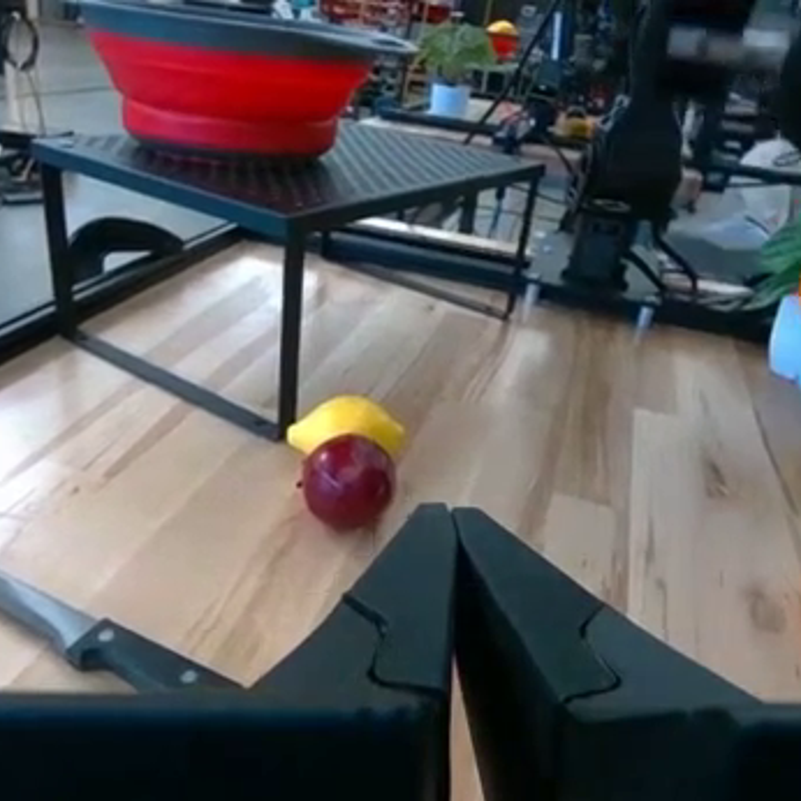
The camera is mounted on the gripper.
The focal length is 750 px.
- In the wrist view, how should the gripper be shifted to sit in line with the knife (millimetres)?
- 115 millimetres left, 123 millimetres down.
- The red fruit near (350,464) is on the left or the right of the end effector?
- Left.
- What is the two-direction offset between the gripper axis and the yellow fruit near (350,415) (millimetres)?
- 26 millimetres left, 83 millimetres down.
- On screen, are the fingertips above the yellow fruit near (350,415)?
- No.
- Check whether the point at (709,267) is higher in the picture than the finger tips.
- Yes.
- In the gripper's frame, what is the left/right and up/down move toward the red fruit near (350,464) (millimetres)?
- 24 millimetres left, 90 millimetres down.
